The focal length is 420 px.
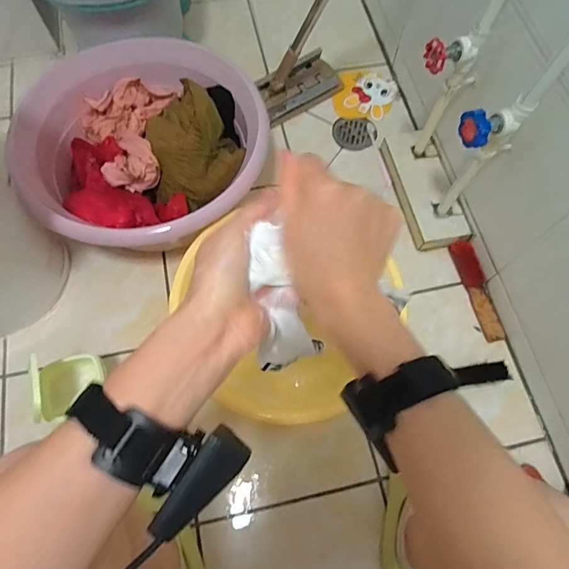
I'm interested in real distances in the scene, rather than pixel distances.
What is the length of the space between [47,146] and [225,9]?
69.8 cm

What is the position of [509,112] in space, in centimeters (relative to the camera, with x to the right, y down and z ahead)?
(32.2, -24.5, 60.4)

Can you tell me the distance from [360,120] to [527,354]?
0.641 meters

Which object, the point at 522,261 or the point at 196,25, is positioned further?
the point at 196,25

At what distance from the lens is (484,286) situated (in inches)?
33.33

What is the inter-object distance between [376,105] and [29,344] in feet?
3.066

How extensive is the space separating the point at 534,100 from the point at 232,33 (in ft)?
2.839

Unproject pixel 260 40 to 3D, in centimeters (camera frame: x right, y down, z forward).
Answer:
(-6.5, -67.4, 116.9)

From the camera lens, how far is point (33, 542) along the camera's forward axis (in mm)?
211

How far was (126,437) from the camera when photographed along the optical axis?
23.1cm

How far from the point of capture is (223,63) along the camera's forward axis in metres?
0.806

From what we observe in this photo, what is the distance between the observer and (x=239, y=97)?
814 millimetres

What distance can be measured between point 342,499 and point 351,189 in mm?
606

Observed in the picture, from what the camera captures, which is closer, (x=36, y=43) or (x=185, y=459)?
(x=185, y=459)

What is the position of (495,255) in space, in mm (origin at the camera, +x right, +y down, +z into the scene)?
(400, -54, 804)

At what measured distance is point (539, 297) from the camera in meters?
0.695

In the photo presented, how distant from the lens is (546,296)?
0.677 metres

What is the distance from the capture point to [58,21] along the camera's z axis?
1044 millimetres

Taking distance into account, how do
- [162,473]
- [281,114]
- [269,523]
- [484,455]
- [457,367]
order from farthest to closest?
1. [281,114]
2. [457,367]
3. [269,523]
4. [162,473]
5. [484,455]

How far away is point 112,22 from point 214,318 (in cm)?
91.7

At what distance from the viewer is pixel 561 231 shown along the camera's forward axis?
623 mm

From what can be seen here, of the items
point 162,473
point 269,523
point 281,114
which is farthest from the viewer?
point 281,114

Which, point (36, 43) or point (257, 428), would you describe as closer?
point (257, 428)
